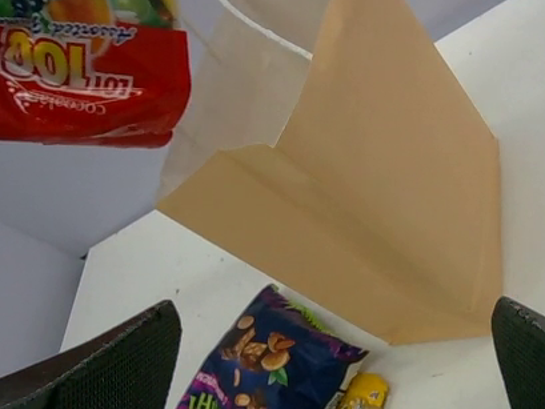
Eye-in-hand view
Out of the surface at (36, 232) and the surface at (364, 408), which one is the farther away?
the surface at (36, 232)
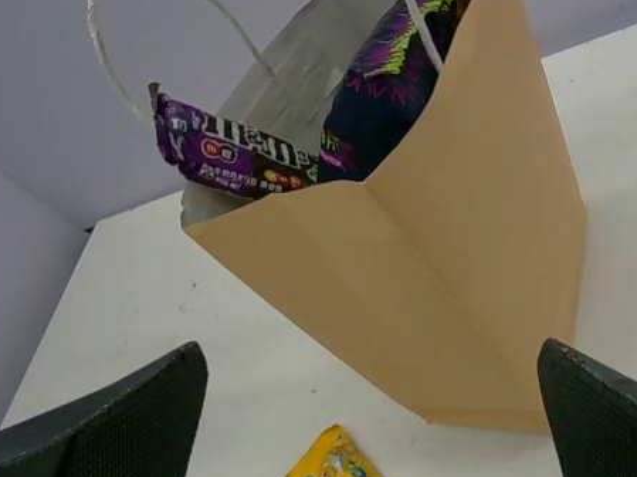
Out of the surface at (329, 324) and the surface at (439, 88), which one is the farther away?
the surface at (329, 324)
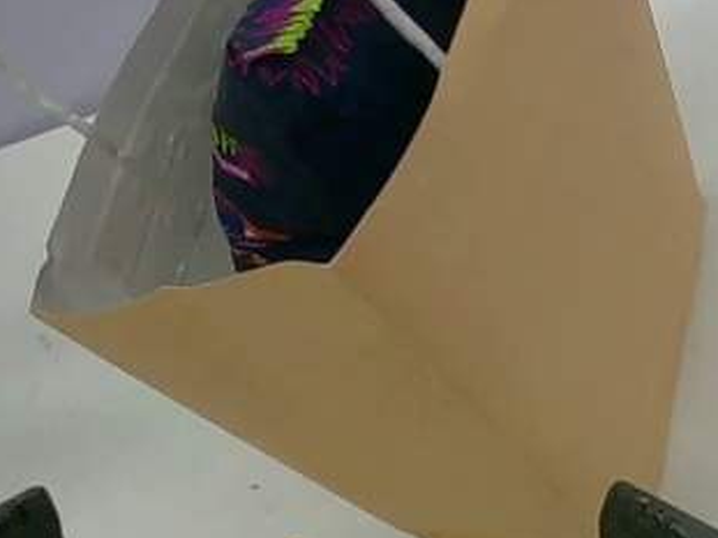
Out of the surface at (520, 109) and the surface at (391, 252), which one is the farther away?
the surface at (520, 109)
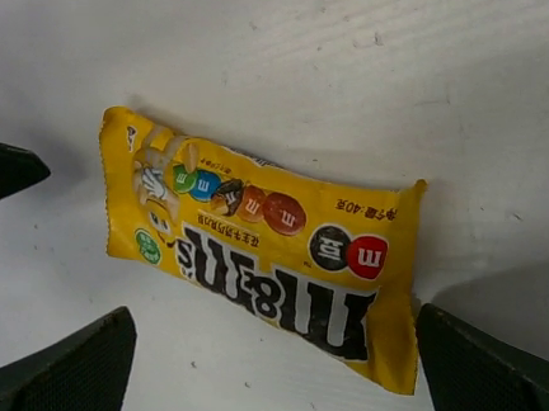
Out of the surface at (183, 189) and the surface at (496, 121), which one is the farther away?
the surface at (183, 189)
